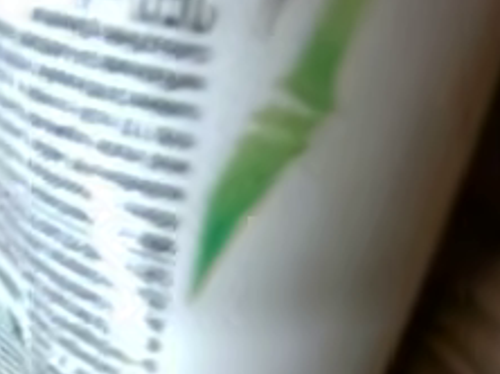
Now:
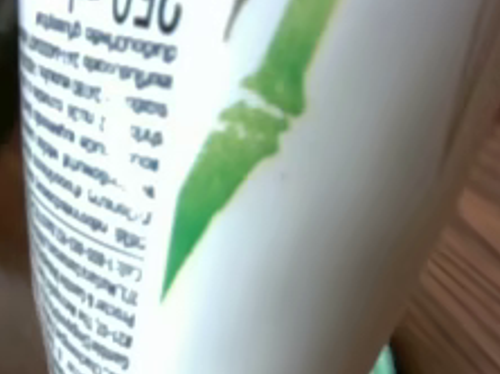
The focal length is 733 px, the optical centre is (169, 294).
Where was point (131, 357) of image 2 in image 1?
moved
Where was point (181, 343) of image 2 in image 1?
moved
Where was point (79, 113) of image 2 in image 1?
moved
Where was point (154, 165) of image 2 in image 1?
moved
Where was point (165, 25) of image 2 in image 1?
moved
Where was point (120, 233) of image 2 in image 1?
moved
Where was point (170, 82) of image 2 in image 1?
moved
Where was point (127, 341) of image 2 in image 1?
moved
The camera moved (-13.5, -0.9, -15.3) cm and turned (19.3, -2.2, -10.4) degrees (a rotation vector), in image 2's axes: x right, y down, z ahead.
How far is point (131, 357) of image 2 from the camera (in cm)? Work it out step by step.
Same point in image 1: it moved, so can't triangulate
Depth ≈ 6.2 cm
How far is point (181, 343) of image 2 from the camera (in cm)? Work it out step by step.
Same point in image 1: it moved, so can't triangulate
Depth ≈ 6.0 cm
